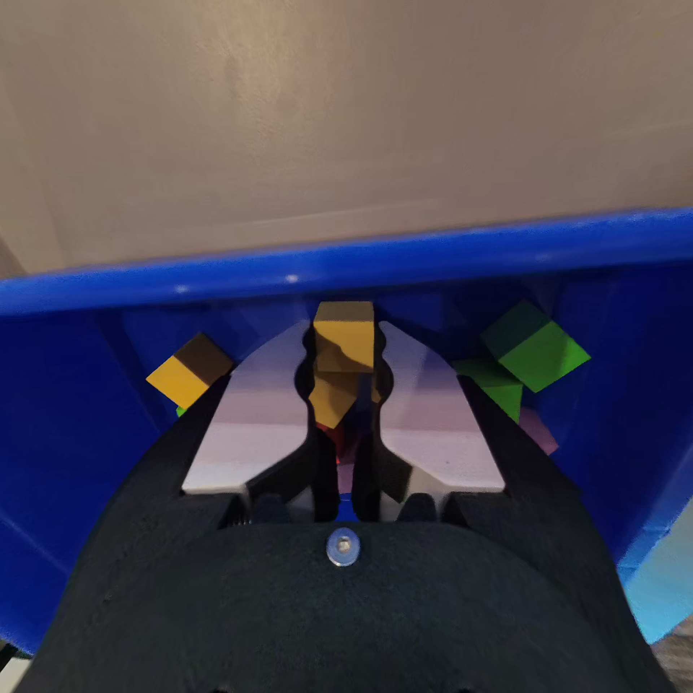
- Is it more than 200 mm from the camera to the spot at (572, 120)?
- Nope.
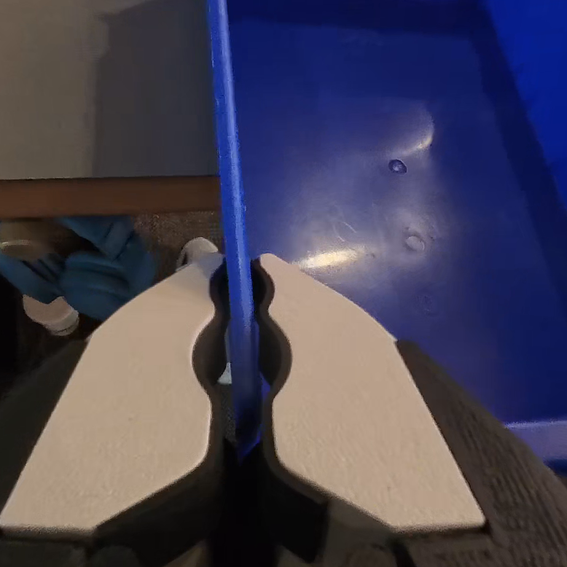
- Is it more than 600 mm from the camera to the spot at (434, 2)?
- Nope.
